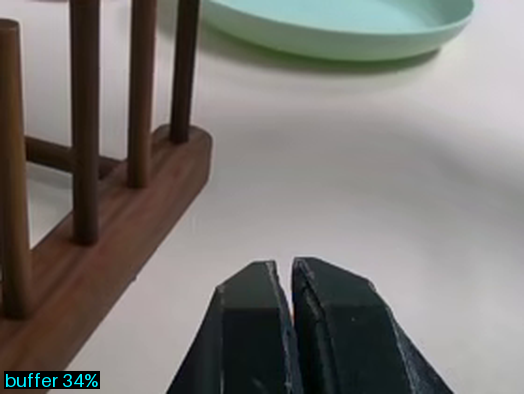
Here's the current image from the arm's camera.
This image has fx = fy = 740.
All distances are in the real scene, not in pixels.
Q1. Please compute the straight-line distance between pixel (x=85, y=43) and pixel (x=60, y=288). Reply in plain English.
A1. Looks like 6.7 cm.

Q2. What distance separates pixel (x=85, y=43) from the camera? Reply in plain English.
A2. Roughly 19.1 cm.

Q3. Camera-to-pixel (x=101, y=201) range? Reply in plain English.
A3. 24.2 cm or so.

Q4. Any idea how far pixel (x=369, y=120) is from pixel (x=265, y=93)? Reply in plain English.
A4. That's roughly 5.4 cm.

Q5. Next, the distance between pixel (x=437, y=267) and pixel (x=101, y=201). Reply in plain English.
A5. Just about 12.1 cm.

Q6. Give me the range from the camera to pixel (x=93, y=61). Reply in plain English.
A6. It's 19.4 cm away.

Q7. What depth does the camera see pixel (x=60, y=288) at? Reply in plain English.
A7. I'd say 20.2 cm.

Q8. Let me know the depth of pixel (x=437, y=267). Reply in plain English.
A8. Its depth is about 26.9 cm.

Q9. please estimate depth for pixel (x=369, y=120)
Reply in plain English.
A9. Estimated at 36.6 cm.

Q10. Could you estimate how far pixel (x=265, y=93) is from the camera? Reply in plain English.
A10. Close to 37.7 cm.

